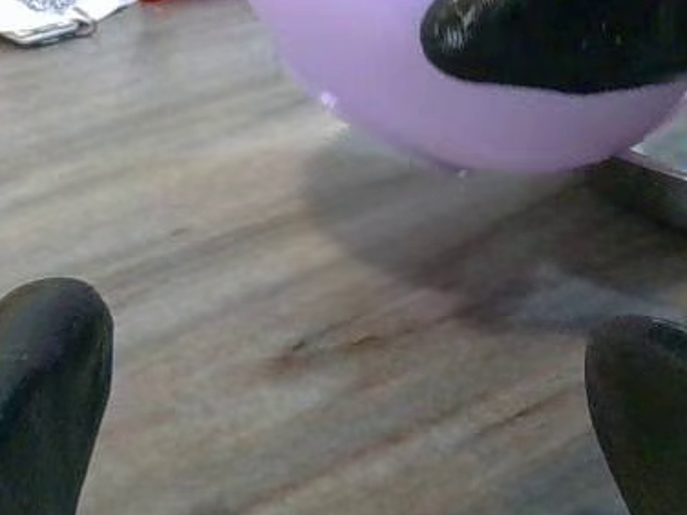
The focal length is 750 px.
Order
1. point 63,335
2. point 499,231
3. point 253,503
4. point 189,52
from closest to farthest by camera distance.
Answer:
point 63,335
point 253,503
point 499,231
point 189,52

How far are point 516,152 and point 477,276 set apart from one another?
0.189 ft

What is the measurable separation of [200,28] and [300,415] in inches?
13.79

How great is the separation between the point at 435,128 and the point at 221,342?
8.0cm

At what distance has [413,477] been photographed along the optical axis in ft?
0.51

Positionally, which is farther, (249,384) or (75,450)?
(249,384)

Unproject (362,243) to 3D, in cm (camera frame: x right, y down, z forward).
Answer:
(0.6, -0.4, 23.7)

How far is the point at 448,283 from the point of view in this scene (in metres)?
0.22

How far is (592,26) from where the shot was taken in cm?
12.3

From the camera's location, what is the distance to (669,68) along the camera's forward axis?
4.96 inches

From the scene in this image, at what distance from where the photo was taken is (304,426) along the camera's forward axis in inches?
6.70

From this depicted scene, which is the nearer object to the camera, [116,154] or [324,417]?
[324,417]

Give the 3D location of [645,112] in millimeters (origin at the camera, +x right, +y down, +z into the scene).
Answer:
(62, -30, 157)

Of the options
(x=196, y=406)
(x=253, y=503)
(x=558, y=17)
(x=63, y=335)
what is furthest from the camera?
(x=196, y=406)

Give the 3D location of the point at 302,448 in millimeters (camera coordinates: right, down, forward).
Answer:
(-9, 43, 164)

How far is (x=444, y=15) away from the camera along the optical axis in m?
0.13

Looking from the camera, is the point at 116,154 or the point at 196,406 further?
the point at 116,154

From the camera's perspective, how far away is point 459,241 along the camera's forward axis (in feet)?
0.77

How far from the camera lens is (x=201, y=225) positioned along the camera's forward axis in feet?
0.82

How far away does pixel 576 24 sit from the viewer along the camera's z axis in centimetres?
12.3

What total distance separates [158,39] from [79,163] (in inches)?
6.83

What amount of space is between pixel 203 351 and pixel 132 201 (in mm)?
97

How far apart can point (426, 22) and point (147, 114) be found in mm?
235
